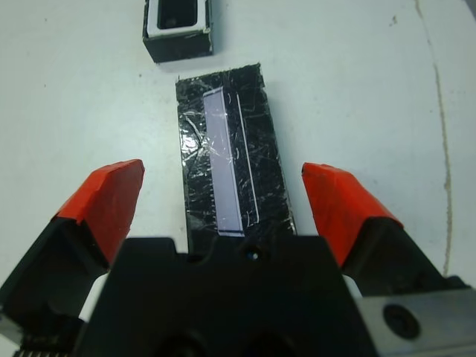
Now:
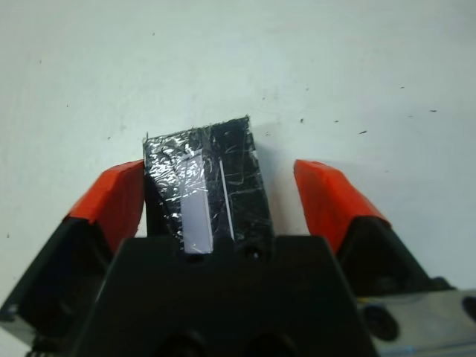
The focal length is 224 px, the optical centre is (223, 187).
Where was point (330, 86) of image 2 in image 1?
out of view
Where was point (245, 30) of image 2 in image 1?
out of view
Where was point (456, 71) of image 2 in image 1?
out of view
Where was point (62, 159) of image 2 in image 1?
out of view
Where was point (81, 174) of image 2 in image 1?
out of view
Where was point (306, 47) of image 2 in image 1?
out of view
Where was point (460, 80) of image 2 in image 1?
out of view
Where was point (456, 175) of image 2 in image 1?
out of view
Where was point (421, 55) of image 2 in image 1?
out of view
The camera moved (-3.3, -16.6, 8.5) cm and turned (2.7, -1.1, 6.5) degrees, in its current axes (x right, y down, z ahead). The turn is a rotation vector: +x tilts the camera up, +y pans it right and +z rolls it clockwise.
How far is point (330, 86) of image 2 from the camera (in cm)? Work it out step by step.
Match in image 1: out of view, so can't triangulate
Depth by eye ≈ 13.4 cm
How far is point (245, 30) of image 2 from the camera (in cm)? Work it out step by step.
Match in image 1: out of view, so can't triangulate
Depth by eye ≈ 15.8 cm
